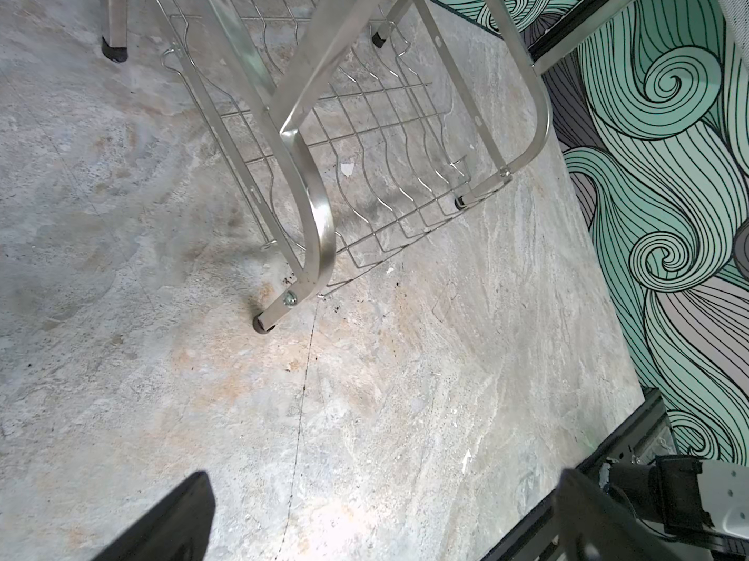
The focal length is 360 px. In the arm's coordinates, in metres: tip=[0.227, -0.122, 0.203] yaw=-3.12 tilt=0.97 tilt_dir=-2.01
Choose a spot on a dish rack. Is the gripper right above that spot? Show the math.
Dish rack: at (321, 231)
Spot straight below the gripper: (223, 451)
Error right in the image: about 0.002 m
Error up in the image: about 0.098 m
Image right, in the arm's axes = (cos(yaw), sin(yaw)) = (cos(-3.12), sin(-3.12)) = (-1.000, -0.022)
Image up, in the arm's axes = (-sin(yaw), cos(yaw)) = (0.022, -1.000)
Move = error right * image right + error up * image up = 0.002 * (-1.000, -0.022) + 0.098 * (0.022, -1.000) = (0.000, -0.098) m
New position = tip + move = (0.227, -0.122) + (0.000, -0.098) = (0.227, -0.220) m
Distance to move = sqrt(0.000^2 + (-0.098)^2) = 0.098 m
Lined up (within 0.02 m)? 0.098 >= 0.02, so no
